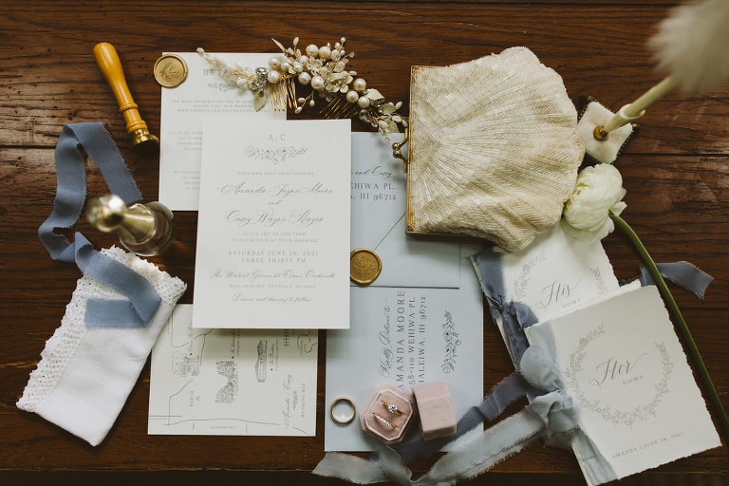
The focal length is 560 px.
Q: How far off is the envelope at <390, 220> from whoever took this picture, in centimetres?
A: From the lens, the envelope at <390, 220> is about 47.9 centimeters away.
Q: How far off is the blue silk ribbon at <82, 249> from whoever took this picture, in centimetres?
A: From the lens, the blue silk ribbon at <82, 249> is about 46.5 centimeters away.
Q: How far off is the white cloth napkin from whoever took this picture, in centimetres?
A: From the lens, the white cloth napkin is about 46.5 centimeters away.
Q: How far off is the gold clutch purse from whoever took this picture, in centimetres?
A: From the lens, the gold clutch purse is about 44.8 centimeters away.
Q: How much length does the white cloth napkin have, in centimetres?
A: A ruler laid along the white cloth napkin would read about 15.4 centimeters.
Q: Confirm or deny: the gold clutch purse is wider than 9 centimeters. Reply YES or NO.
A: YES.
Q: I'd like to know the width of the white cloth napkin. In centimetres, please.
A: The breadth of the white cloth napkin is about 7.8 centimeters.
